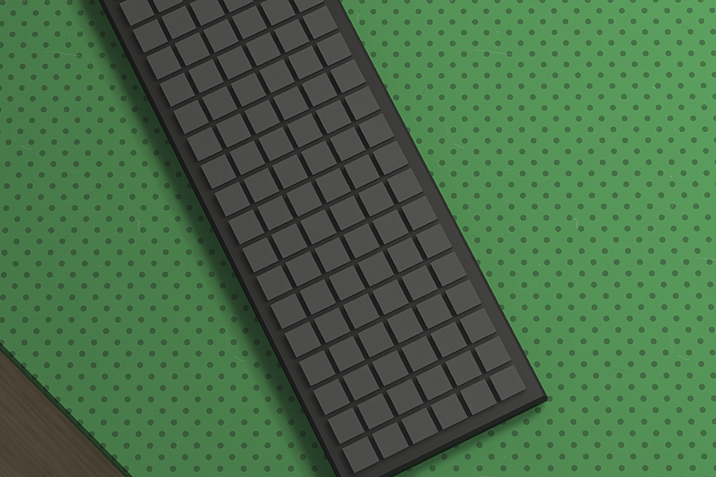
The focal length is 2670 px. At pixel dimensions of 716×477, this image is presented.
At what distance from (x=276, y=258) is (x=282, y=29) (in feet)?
0.466

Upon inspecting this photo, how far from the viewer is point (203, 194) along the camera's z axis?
1579 mm

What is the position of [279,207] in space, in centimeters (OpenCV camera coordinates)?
(-4.6, -1.8, 157.3)

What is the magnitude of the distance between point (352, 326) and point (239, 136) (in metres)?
0.134

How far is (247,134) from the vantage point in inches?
62.38

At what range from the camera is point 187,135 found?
62.52 inches

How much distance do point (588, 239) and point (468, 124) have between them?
101 millimetres

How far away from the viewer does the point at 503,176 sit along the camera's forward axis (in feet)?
5.227

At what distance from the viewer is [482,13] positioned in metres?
1.620

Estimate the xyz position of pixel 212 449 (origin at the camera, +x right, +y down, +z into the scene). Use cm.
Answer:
(-8.5, 12.3, 155.3)

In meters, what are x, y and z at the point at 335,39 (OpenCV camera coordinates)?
(-0.014, -0.119, 1.599)

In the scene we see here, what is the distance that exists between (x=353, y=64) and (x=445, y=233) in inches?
4.62

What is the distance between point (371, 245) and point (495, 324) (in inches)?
3.40

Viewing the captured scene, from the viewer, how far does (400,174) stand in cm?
157.7

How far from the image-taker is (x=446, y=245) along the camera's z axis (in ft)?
5.135

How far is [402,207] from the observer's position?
5.156 ft

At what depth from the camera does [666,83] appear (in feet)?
5.271

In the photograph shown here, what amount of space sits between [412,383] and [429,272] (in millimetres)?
67
